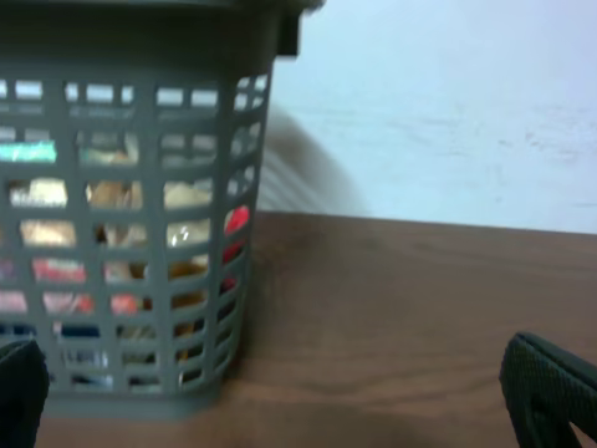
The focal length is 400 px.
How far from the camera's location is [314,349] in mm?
366

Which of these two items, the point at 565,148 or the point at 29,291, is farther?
the point at 565,148

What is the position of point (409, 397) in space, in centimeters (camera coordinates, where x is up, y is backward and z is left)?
(-13.8, -32.5, -8.8)

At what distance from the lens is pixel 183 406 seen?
28.4 centimetres

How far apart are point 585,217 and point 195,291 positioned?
624mm

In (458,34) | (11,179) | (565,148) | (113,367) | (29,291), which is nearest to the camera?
(11,179)

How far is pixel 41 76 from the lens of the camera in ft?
0.512

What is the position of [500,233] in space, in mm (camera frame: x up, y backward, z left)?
(-14, -609, -300)

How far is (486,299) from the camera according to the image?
0.456 meters

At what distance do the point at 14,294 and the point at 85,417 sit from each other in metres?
0.123

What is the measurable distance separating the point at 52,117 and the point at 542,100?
0.584 m

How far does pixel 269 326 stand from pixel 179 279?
0.188 metres

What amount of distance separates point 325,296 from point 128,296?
0.251 meters

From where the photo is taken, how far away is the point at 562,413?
7.6 centimetres

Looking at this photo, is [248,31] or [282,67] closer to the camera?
[248,31]

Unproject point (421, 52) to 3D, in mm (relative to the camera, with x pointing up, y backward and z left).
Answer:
(220, -522, -157)

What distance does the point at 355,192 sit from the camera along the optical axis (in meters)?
0.611

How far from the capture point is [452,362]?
0.364 meters

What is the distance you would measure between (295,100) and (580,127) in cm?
38.9

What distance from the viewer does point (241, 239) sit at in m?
0.238

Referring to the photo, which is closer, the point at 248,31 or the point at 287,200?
the point at 248,31

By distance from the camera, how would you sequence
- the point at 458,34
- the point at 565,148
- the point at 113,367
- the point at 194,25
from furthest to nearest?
1. the point at 565,148
2. the point at 458,34
3. the point at 113,367
4. the point at 194,25

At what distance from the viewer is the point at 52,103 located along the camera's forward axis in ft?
0.525
